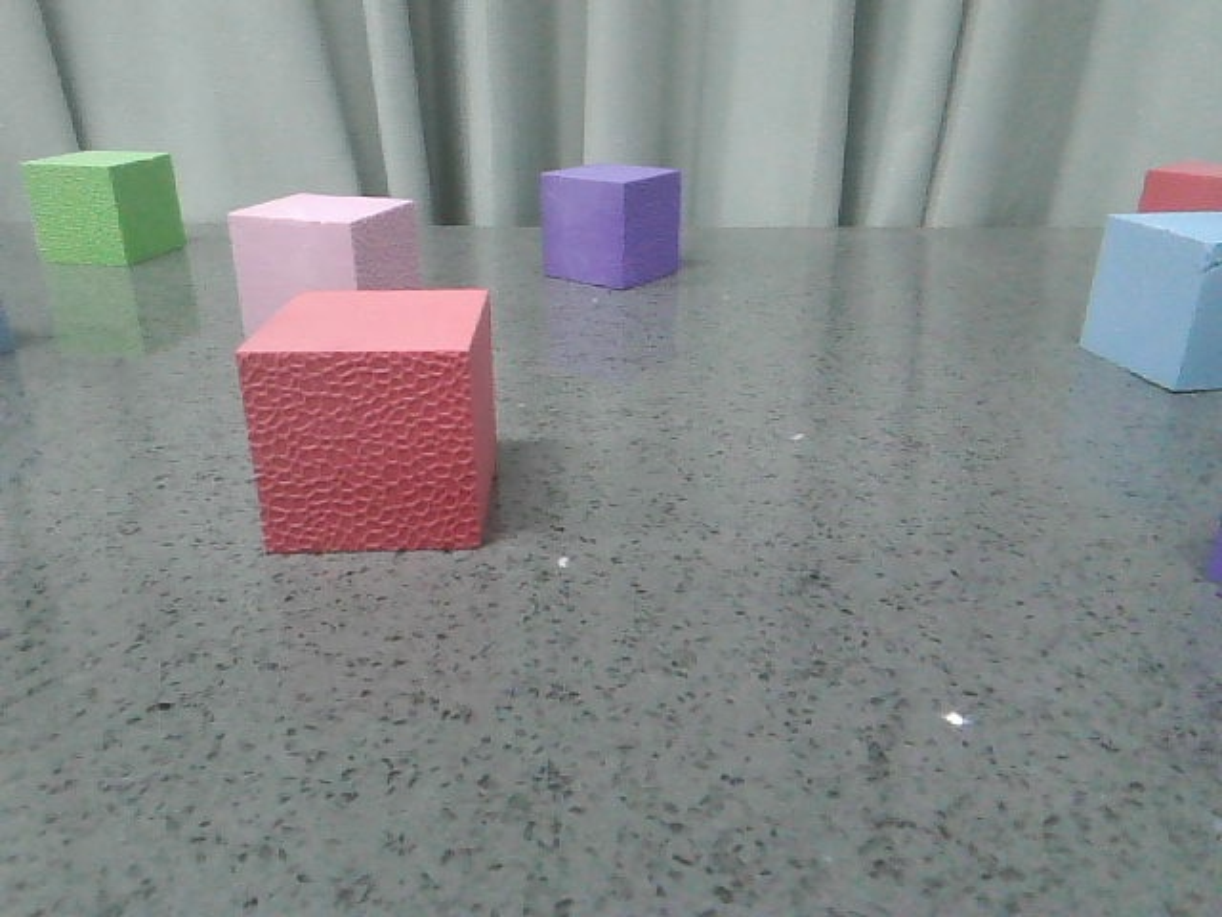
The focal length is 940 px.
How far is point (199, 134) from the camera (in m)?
0.69
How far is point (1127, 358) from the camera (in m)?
0.40
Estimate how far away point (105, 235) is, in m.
0.57
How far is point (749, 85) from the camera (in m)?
0.68
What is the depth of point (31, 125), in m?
0.66
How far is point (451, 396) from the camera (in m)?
0.25
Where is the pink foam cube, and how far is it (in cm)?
(310, 243), 41.0 cm
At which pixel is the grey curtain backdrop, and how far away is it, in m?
(768, 113), 0.676 m
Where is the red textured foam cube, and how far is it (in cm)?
(373, 413), 25.0 cm
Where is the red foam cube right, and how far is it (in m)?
(1163, 190), 0.545 m
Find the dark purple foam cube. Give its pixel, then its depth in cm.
(617, 228), 51.8 cm
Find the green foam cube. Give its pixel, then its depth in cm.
(88, 209), 56.1 cm
